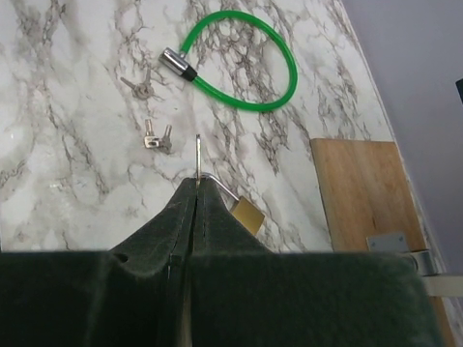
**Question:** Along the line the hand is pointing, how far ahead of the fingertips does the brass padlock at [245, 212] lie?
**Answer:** ~17.4 cm

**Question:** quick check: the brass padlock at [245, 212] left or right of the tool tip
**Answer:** right

